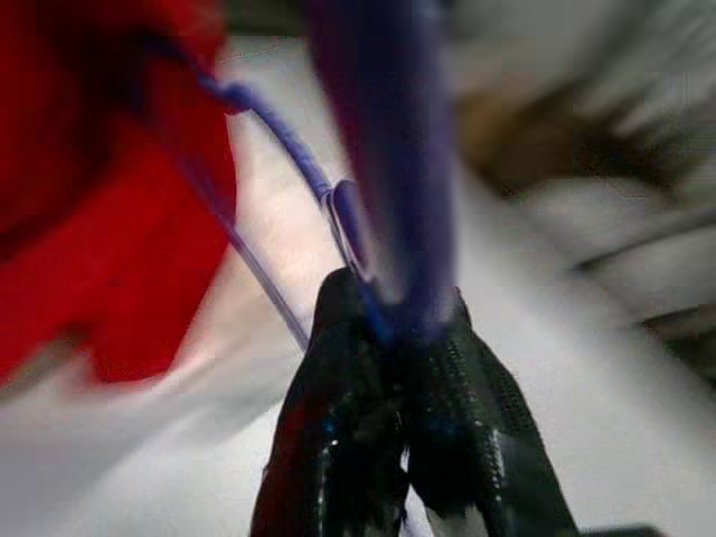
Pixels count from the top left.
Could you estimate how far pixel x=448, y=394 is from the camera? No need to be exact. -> 6 cm
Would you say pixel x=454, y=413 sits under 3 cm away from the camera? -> No
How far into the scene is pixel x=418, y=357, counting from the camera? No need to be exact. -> 7 cm
